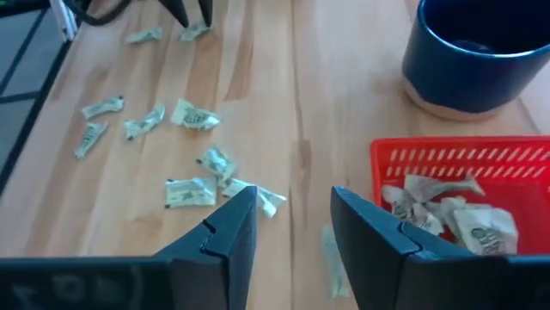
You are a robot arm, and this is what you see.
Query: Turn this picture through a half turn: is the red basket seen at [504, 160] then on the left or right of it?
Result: Left
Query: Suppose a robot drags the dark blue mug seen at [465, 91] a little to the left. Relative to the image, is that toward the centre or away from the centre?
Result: Toward the centre
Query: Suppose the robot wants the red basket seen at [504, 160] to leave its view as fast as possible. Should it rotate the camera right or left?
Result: Left
